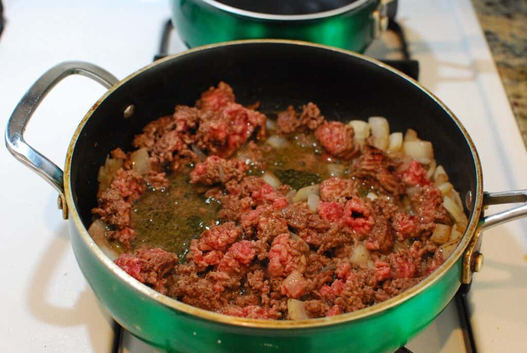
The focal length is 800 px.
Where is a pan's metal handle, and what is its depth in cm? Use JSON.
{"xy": [28, 112], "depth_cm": 57.5}
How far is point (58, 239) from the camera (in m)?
0.641
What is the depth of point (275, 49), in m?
0.695
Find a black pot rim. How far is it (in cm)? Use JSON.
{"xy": [276, 324], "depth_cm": 47.2}
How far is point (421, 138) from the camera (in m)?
0.691
